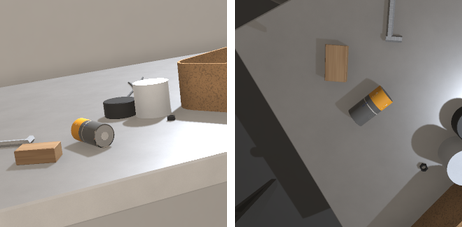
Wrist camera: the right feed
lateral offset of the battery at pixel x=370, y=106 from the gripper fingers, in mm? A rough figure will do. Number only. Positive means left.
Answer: 8
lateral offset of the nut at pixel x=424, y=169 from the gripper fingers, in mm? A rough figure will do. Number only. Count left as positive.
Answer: -66
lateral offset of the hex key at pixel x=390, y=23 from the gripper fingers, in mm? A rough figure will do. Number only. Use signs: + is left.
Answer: -16
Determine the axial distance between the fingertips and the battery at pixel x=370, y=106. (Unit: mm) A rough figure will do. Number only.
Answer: 156
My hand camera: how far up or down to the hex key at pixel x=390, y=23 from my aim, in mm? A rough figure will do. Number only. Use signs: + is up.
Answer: 96
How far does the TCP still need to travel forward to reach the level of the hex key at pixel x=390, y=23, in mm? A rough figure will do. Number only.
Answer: 176
